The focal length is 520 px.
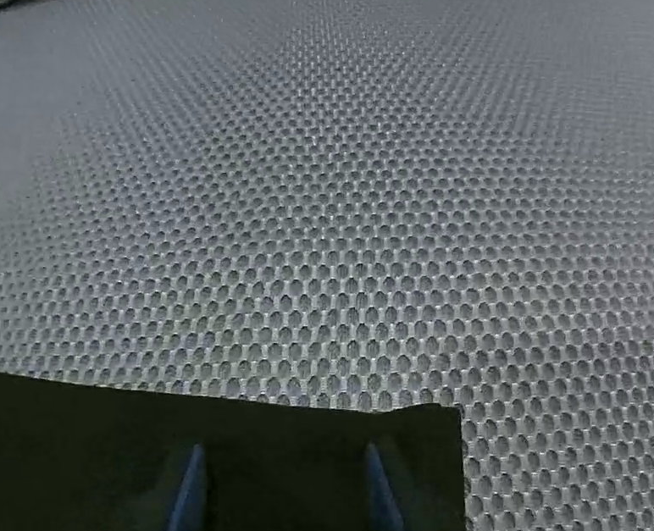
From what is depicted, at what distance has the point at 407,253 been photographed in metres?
0.17

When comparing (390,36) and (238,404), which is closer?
(238,404)

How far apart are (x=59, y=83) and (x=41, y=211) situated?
0.10 meters

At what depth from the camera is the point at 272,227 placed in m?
0.18

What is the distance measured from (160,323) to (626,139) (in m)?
0.20

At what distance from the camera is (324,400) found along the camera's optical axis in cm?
14.2

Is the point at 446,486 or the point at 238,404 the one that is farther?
the point at 238,404

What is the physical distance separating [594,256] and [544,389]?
5.5 centimetres

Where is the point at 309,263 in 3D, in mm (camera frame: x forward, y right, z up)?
(167, -6, 1)

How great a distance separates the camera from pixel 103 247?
0.581 feet

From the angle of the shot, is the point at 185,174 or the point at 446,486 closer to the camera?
the point at 446,486

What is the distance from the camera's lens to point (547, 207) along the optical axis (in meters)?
0.18

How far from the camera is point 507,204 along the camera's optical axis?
0.18m

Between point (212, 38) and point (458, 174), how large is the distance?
157mm

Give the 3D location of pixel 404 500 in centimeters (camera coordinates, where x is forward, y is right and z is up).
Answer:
(9.5, 1.6, -4.6)

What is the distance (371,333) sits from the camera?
152mm

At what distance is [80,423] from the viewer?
0.14m

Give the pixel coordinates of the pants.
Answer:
(51,439)
